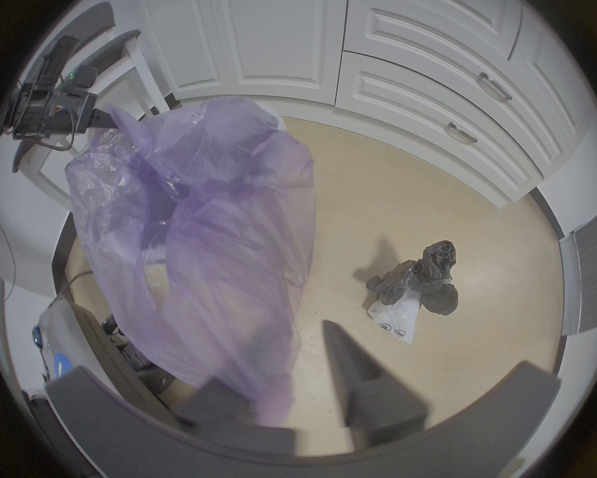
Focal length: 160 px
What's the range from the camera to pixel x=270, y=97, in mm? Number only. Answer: 463
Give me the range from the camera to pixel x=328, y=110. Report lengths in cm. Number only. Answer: 44.7
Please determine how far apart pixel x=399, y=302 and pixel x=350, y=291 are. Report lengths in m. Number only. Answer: 0.101
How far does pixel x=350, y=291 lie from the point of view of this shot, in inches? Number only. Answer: 12.2
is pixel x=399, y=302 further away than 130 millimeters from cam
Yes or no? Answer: yes
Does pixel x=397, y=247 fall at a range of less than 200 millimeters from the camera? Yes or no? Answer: no
